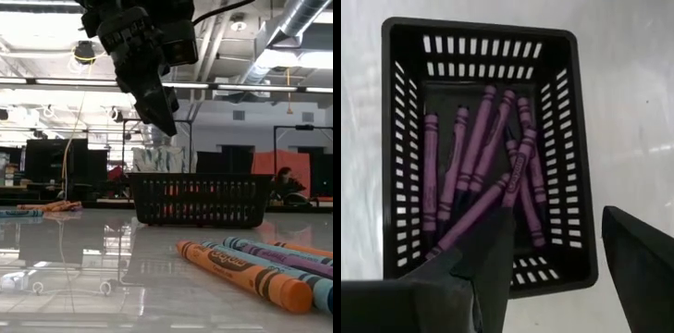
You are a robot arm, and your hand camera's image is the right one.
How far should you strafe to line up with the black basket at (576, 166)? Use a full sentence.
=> The horizontal offset in the image from the tool tip to the black basket at (576, 166) is 2cm right.
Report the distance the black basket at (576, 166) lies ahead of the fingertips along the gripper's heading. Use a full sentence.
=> For the fingertips to be even with the black basket at (576, 166), the arm must advance 8cm.
